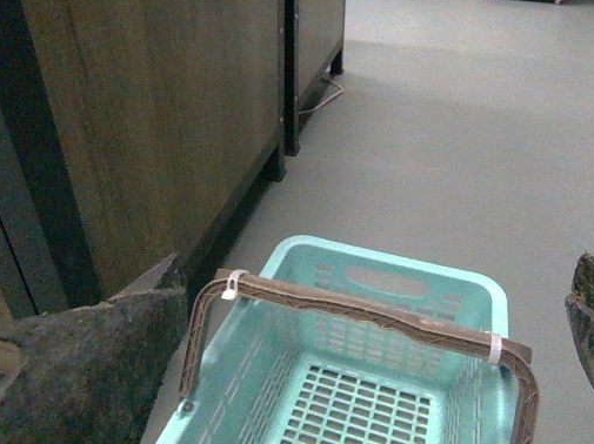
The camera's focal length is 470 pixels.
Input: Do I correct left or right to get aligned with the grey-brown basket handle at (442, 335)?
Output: From the hand's current position, the grey-brown basket handle at (442, 335) is to the right.
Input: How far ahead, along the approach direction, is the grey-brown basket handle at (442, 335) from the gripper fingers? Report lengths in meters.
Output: Counting only the direction the gripper points, the grey-brown basket handle at (442, 335) is ahead of the jaw tips by 0.164 meters.
